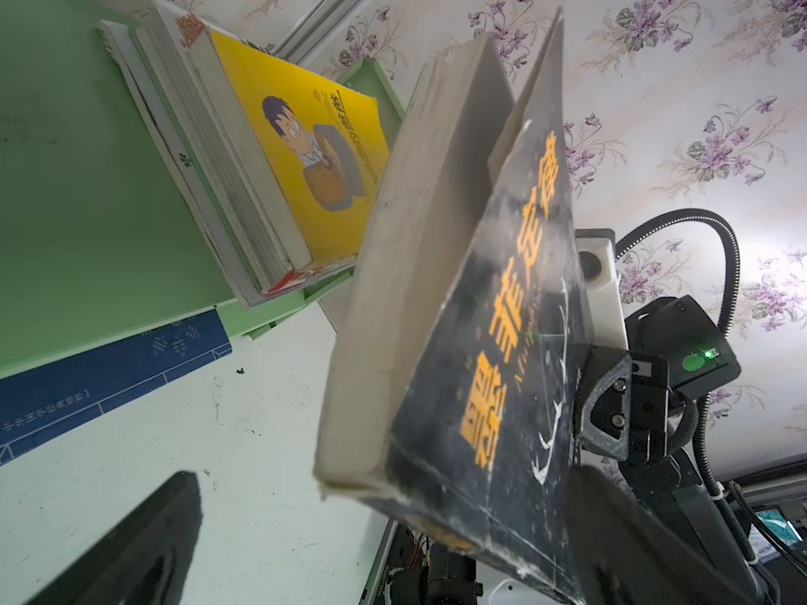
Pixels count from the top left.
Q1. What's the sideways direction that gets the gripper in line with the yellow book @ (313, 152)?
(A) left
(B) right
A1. (A)

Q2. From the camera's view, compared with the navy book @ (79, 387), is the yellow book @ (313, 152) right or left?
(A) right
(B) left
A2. (A)

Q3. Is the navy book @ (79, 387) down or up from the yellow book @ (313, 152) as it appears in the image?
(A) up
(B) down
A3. (B)

